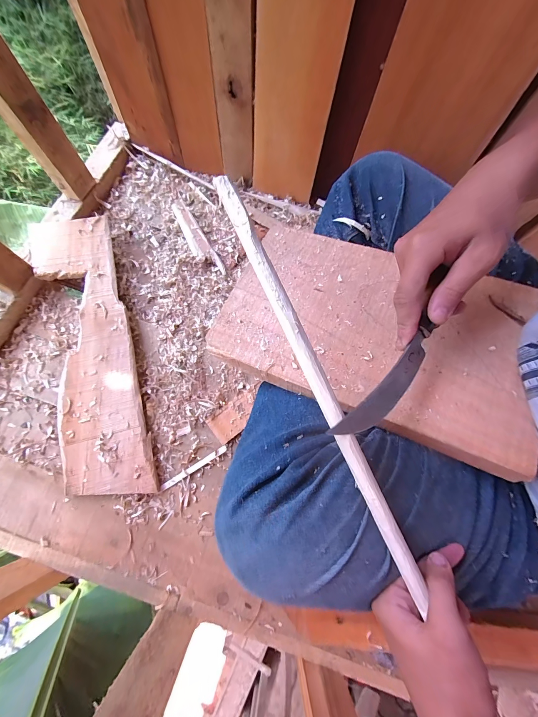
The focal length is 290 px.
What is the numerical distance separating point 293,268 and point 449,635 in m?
0.345

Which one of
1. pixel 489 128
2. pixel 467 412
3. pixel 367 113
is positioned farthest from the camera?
pixel 367 113

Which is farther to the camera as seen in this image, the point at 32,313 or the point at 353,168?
the point at 32,313

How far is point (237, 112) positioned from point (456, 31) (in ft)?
1.002

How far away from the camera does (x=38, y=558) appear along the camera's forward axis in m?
0.397

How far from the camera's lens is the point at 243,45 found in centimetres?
39.4

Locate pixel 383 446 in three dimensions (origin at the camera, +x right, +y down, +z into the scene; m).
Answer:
(0.103, 0.079, 0.264)

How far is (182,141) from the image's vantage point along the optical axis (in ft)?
1.853

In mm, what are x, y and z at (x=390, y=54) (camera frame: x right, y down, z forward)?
(147, -367, 355)

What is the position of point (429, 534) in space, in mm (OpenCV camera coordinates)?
(136, 149, 249)

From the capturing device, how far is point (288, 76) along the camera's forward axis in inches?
15.64

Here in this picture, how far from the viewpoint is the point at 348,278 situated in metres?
0.343

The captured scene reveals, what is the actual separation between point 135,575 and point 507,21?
2.553 feet

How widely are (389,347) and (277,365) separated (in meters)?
0.115

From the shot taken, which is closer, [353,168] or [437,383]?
[437,383]

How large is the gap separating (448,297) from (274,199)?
46.7 centimetres

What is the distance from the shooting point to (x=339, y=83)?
0.403 meters

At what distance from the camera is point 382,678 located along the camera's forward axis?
38.2 centimetres

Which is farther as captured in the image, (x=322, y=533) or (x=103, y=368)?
(x=103, y=368)

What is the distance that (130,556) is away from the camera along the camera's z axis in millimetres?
408

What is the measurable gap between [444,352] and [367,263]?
13.5cm

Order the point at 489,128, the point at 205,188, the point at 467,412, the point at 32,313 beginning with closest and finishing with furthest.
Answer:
the point at 467,412, the point at 489,128, the point at 32,313, the point at 205,188

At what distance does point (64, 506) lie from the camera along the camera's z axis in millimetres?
419
